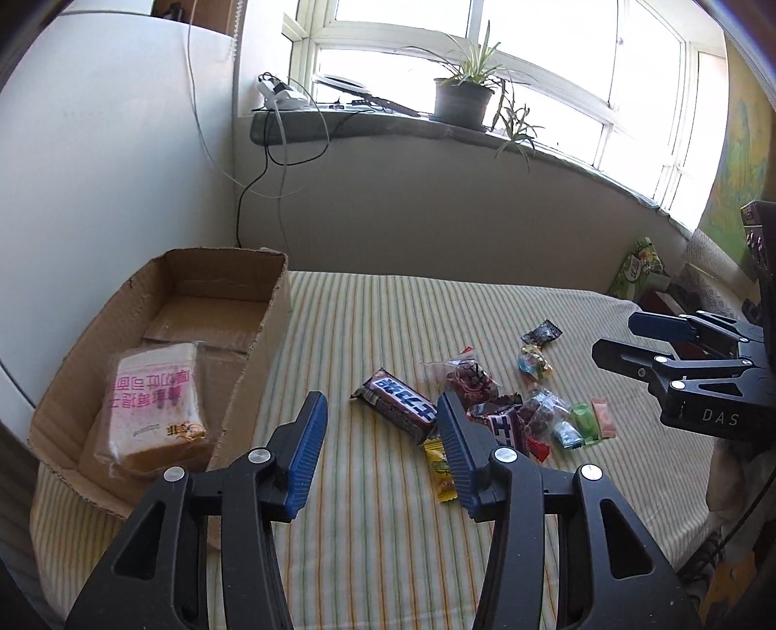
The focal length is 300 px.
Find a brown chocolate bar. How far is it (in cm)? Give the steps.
Position in the image: (400, 405)
Endpoints: (388, 420), (412, 388)
Size in pixels = √((412 − 388)² + (420 − 388)²) = 40 px
Actual size ≈ 3.1 cm
Depth = focal length × actual size ÷ size in pixels = 300 × 3.1 ÷ 40 = 23.2 cm
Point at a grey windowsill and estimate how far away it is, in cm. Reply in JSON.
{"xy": [369, 121], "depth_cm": 52.1}
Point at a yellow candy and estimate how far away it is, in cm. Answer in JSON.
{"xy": [439, 468], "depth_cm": 18.8}
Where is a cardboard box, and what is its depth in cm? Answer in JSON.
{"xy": [265, 335], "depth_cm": 21.0}
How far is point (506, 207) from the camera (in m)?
0.65
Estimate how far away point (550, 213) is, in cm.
65.8
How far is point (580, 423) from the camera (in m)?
0.23
